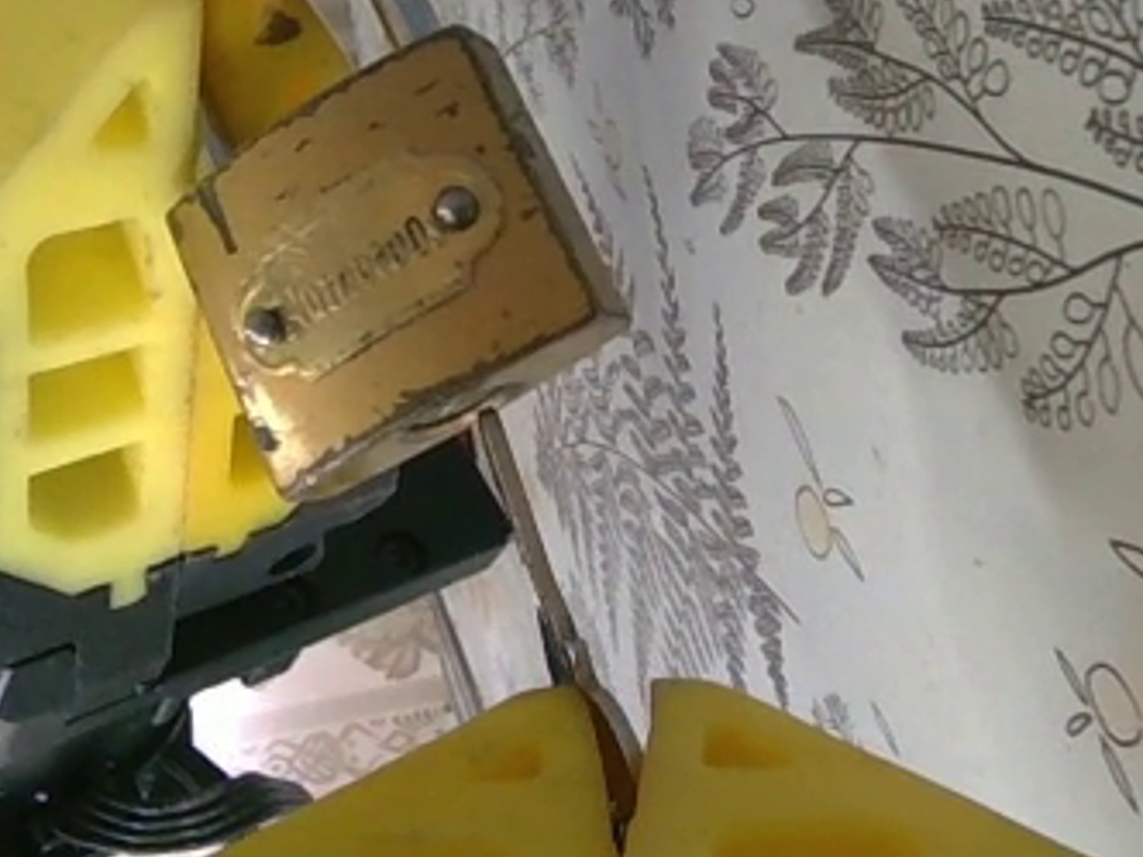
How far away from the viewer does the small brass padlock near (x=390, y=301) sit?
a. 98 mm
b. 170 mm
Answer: a
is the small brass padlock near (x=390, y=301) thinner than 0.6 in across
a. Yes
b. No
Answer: b
